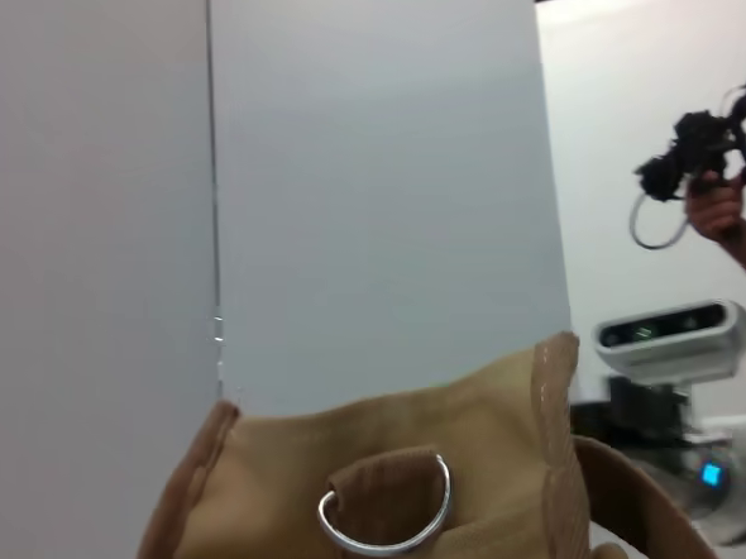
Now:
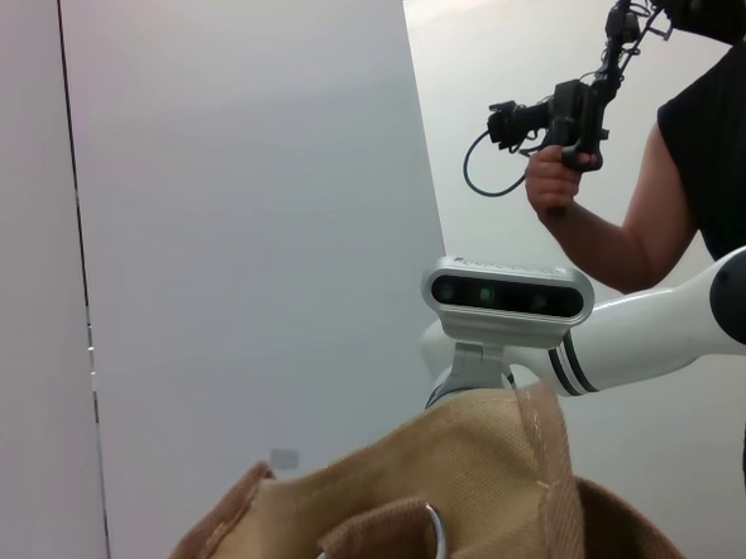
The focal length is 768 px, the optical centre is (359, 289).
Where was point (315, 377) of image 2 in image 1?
[425, 362]
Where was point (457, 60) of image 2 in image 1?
[595, 63]
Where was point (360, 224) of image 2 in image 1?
[478, 215]
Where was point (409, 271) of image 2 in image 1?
[524, 263]
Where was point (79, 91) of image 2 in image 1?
[222, 85]
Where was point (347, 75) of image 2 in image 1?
[473, 70]
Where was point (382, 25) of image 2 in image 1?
[511, 21]
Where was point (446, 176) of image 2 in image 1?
[578, 181]
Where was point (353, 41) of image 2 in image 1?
[481, 36]
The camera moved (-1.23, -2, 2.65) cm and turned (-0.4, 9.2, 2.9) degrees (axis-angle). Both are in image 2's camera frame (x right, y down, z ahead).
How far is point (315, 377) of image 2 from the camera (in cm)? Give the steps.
Match in image 1: (425, 362)
Lens distortion: small
With the camera's turn undone = (425, 362) rotated by (0.4, -9.2, -2.9) degrees = (305, 356)
Shift in y = 356 - 377 = -21 px
Pixels from centre = 356 - 289 = 67 px
Depth = (focal length × move down - pixels from centre × move ahead) / shift = (768 × (-2) - 67 × 2.65) / (-21) = (-1536 - 177.55) / (-21) = -1713.55 / (-21) = 81.6 cm
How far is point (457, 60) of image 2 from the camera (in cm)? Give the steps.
Match in image 1: (595, 63)
Lens distortion: small
With the camera's turn undone = (595, 63) rotated by (0.4, -9.2, -2.9) degrees = (454, 57)
Shift in x = 454 - 457 = -3 px, too small to triangulate
Depth ≈ 304.5 cm
